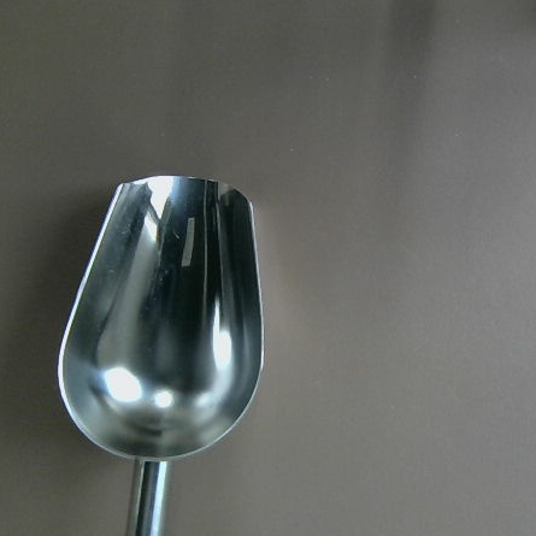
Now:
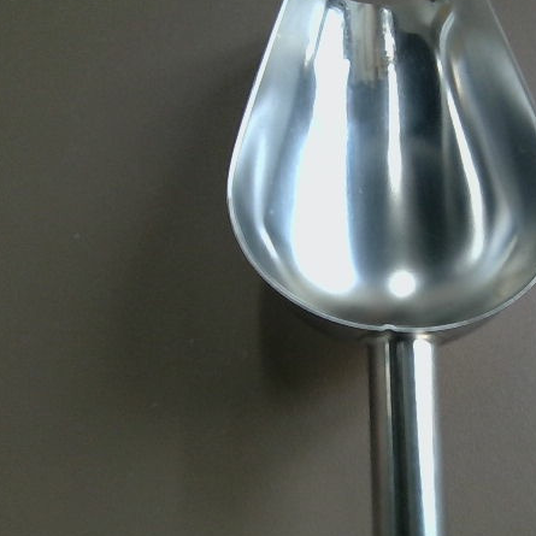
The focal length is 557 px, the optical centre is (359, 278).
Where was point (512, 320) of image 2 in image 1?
[251, 411]
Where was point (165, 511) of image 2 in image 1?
[21, 482]
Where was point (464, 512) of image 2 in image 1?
[196, 510]
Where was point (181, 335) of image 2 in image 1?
[43, 381]
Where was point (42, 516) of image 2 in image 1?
out of view
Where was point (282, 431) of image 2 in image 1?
[99, 450]
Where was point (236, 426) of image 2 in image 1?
[71, 443]
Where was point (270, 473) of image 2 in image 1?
[88, 472]
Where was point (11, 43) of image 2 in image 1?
out of view
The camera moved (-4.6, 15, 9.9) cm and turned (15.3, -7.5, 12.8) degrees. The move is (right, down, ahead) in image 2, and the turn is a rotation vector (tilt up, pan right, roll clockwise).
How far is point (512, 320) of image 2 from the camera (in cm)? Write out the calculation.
Same point in image 1: (251, 411)
Lens distortion: small
Corrected for the turn = (251, 411) rotated by (-15.3, 7.5, -12.8) degrees = (370, 594)
Disparity in y = 594 - 320 = 274 px
Pixels from centre = 594 - 278 = 316 px
Depth = (focal length · move down - pixels from centre · move ahead) / disparity = (557 · 15 - 316 · 9.9) / 274 = (8355 - 3128.4) / 274 = 5226.6 / 274 = 19.1 cm
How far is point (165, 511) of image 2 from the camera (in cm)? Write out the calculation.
Same point in image 1: (21, 482)
Lens distortion: small
Corrected for the turn = (21, 482) rotated by (-15.3, 7.5, -12.8) degrees = (143, 725)
Disparity in y = 725 - 511 = 214 px
Pixels from centre = 725 - 278 = 447 px
Depth = (focal length · move down - pixels from centre · move ahead) / disparity = (557 · 15 - 447 · 9.9) / 214 = (8355 - 4425.3) / 214 = 3929.7 / 214 = 18.4 cm
